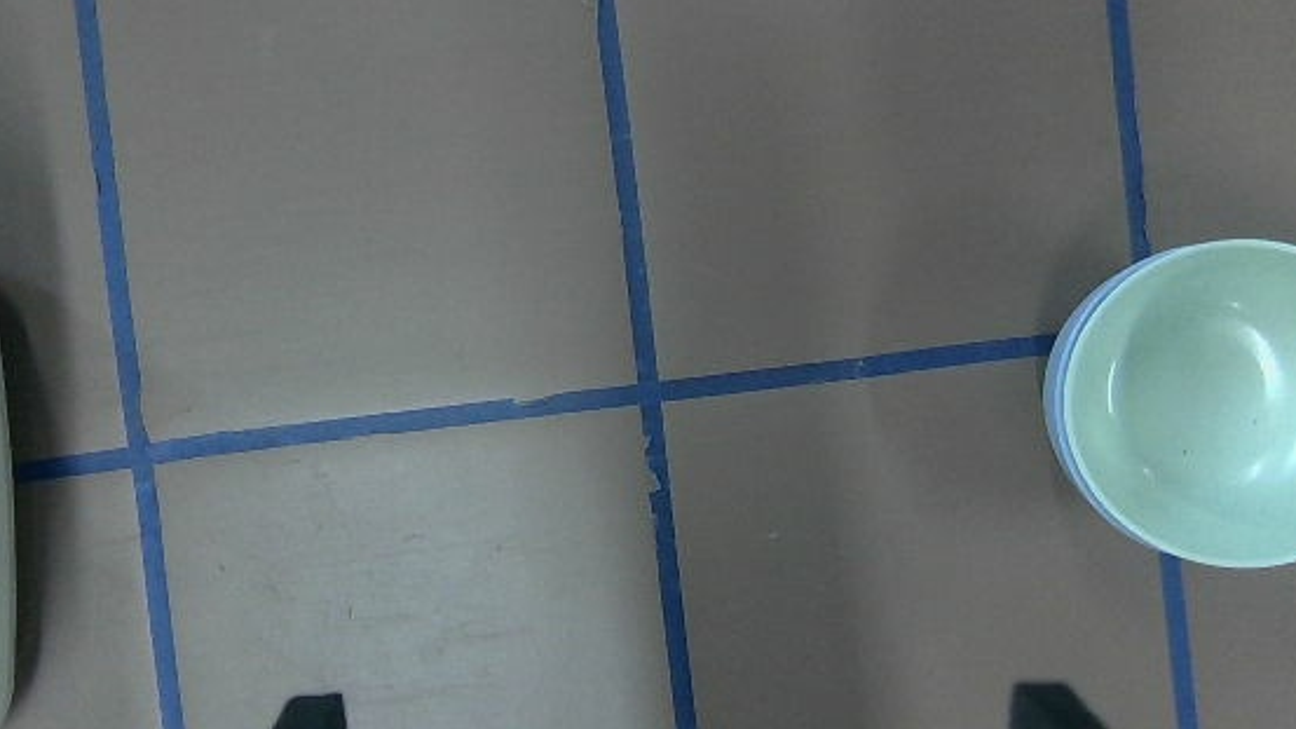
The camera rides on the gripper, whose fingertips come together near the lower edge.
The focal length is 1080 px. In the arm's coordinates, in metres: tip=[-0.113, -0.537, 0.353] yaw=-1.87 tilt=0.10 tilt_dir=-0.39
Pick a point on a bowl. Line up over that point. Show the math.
Bowl: at (1187, 376)
Spot straight below the gripper: (608, 439)
Gap right in the picture ≈ 0.275 m
Gap up in the picture ≈ 0.028 m
Picture right, in the arm's axes = (cos(yaw), sin(yaw)) = (cos(-1.87), sin(-1.87)) = (-0.295, -0.956)
Picture up, in the arm's axes = (-sin(yaw), cos(yaw)) = (0.956, -0.295)
Move = gap right × picture right + gap up × picture up = 0.275 × (-0.295, -0.956) + 0.028 × (0.956, -0.295) = (-0.054, -0.271) m
Target = tip + move = (-0.113, -0.537) + (-0.054, -0.271) = (-0.167, -0.808) m
Length of the move = √((-0.054)² + (-0.271)²) = 0.276 m
Already lined up (within 0.02 m)? 0.276 ≥ 0.02, so no
